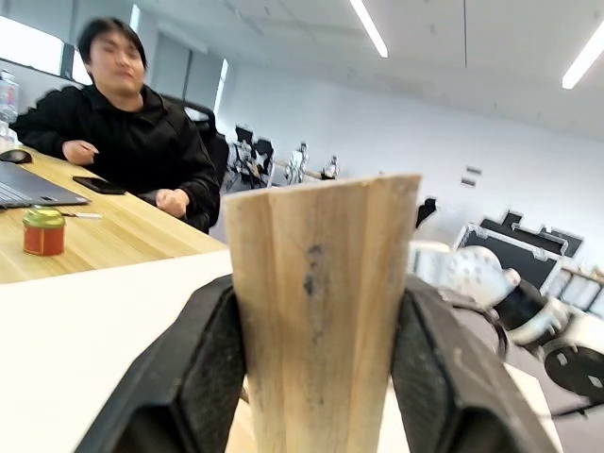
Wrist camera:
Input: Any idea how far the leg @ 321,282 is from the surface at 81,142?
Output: 49.0 inches.
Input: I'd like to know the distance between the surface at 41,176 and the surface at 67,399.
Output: 31.9 inches.
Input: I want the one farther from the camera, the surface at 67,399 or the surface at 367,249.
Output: The surface at 67,399.
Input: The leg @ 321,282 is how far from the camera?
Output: 2.7 inches.
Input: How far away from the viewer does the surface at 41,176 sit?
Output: 30.9 inches.
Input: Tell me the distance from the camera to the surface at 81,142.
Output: 38.1 inches.
